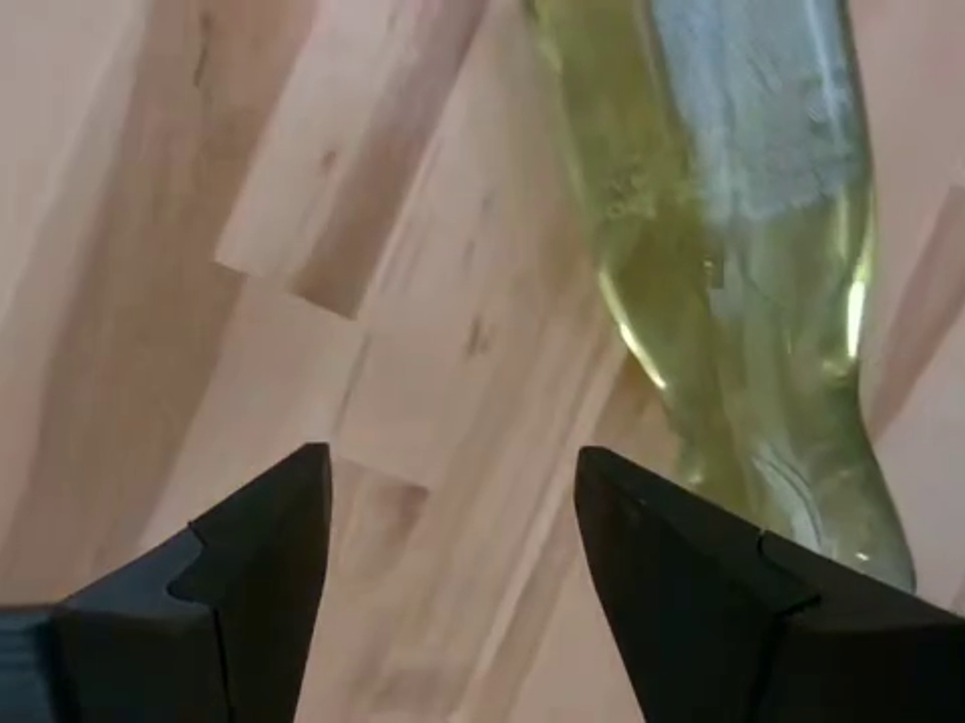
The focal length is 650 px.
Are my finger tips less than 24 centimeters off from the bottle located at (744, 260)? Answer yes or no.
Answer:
Yes
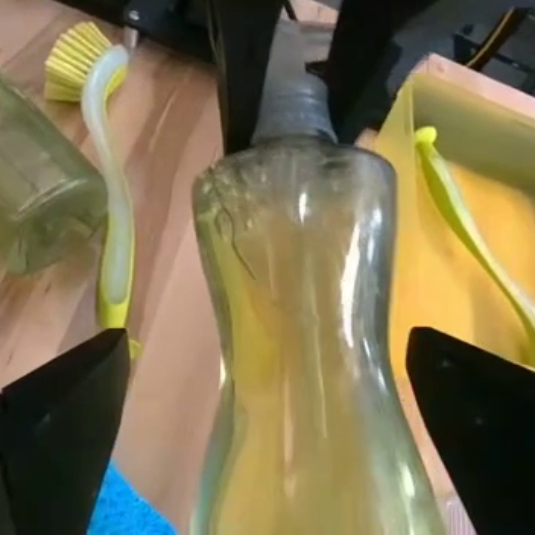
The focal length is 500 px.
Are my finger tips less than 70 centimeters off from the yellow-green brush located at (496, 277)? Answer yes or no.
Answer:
Yes
